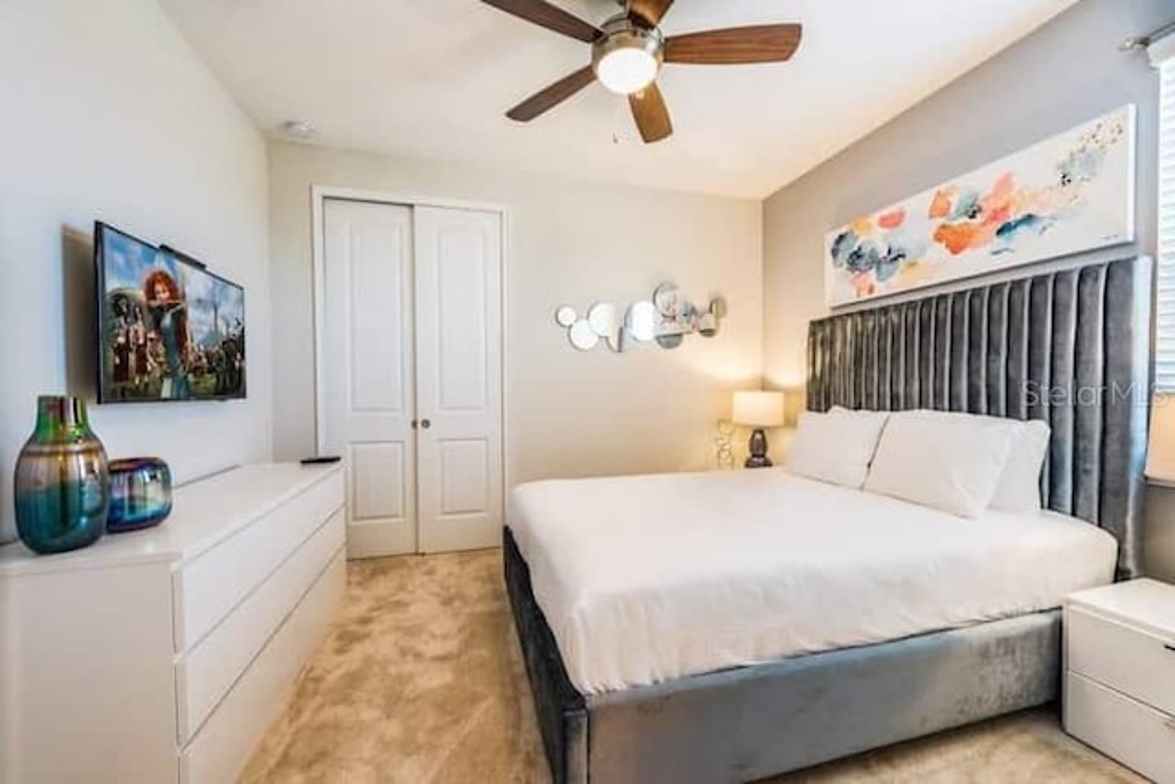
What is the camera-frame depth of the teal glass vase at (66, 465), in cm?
122.7
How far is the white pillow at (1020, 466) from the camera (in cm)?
203.3
